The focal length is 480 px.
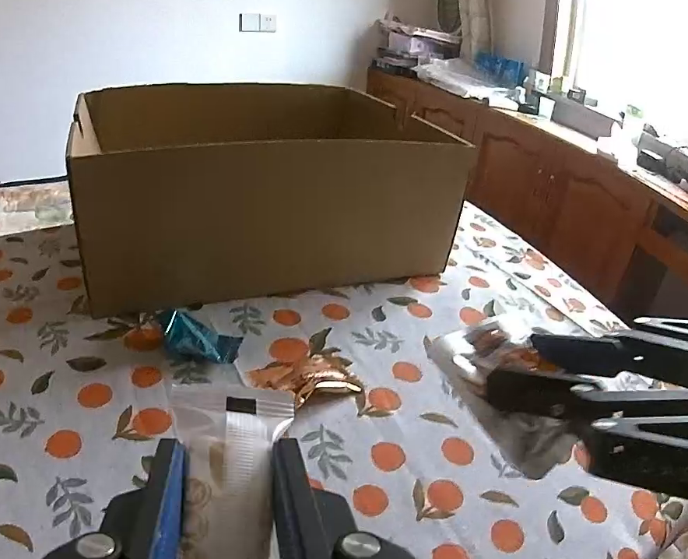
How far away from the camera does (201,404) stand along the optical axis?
0.12 metres

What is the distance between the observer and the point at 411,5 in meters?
2.17

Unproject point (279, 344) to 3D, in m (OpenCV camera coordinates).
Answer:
(-0.042, 0.043, 0.313)

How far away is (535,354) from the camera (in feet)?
0.73

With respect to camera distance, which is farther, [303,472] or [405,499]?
[405,499]

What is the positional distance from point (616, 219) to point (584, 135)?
457mm

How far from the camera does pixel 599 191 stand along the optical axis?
4.364 ft

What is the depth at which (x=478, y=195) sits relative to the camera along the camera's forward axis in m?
1.82

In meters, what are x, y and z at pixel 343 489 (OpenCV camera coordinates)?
(0.003, 0.104, 0.226)

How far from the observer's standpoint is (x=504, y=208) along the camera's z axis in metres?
1.71

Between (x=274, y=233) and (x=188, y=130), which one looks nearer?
(x=274, y=233)

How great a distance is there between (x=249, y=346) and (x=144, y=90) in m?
0.30

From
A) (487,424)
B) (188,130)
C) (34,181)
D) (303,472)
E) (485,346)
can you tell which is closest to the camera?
(303,472)

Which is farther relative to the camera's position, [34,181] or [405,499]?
[34,181]

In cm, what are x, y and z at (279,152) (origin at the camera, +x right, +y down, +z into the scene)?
(-3.8, -8.1, 29.4)

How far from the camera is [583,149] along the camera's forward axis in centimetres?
135.2

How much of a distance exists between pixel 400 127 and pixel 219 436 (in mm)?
403

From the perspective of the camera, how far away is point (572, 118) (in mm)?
1708

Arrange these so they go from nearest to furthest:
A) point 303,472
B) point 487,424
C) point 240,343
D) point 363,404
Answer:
point 303,472 < point 487,424 < point 363,404 < point 240,343

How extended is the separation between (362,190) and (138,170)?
15.6 cm

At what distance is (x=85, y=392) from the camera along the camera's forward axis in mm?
243

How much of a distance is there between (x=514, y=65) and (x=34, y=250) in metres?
2.02

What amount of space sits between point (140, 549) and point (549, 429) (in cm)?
17.7
